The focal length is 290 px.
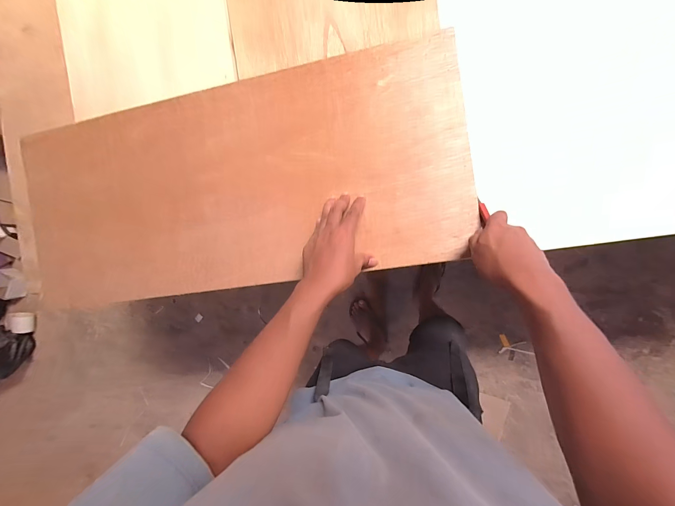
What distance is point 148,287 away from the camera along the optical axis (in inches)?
22.03

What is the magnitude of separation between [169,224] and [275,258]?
0.212 metres

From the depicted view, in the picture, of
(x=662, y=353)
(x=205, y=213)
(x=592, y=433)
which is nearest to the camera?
(x=592, y=433)

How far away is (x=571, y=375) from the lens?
26.8 cm

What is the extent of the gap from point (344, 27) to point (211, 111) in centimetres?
27.7

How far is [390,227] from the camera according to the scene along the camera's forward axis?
0.476m

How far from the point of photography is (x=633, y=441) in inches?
9.06

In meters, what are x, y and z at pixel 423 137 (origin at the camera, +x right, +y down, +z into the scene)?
(0.136, -0.183, 0.459)

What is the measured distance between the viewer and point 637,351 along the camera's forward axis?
1.172 meters

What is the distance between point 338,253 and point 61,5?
0.825m

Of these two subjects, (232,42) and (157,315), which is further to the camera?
(157,315)

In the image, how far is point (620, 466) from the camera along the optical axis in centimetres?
23.0

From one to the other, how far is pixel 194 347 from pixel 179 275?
1.196m

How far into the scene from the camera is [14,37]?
2.050 feet

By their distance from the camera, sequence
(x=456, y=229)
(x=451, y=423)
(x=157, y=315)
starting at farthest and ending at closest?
(x=157, y=315) > (x=456, y=229) > (x=451, y=423)

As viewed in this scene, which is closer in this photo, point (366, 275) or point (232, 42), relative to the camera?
point (232, 42)

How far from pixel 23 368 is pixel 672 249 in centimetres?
322.9

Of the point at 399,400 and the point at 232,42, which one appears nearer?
the point at 399,400

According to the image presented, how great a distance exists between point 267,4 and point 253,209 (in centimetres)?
37.2

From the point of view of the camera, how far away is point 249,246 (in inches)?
20.38

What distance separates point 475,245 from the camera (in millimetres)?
391

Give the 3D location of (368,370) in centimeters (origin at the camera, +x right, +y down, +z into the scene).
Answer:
(6.0, 22.9, 56.4)

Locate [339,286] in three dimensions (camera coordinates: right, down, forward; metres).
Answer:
(0.002, 0.046, 0.397)
